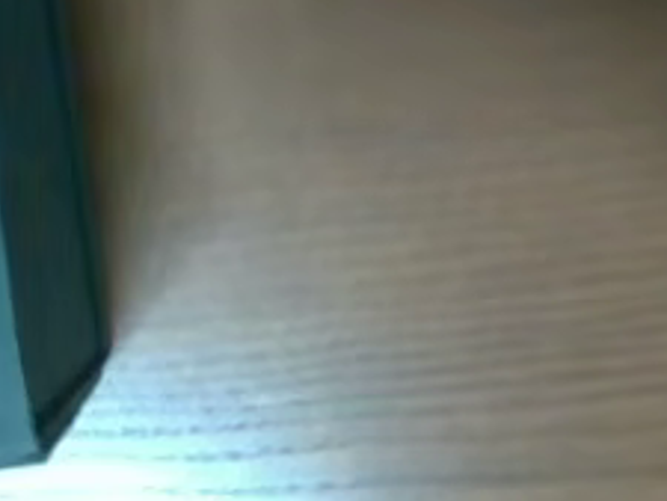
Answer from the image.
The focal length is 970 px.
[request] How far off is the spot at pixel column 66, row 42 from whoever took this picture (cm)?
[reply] 24.4 cm.
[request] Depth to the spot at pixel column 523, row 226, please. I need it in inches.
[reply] 10.1 in.
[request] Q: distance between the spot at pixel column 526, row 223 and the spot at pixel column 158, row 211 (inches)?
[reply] 3.8 in.
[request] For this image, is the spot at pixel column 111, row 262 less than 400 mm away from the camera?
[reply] Yes.
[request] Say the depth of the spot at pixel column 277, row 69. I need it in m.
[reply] 0.248 m.
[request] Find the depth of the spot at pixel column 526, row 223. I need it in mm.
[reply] 256 mm.
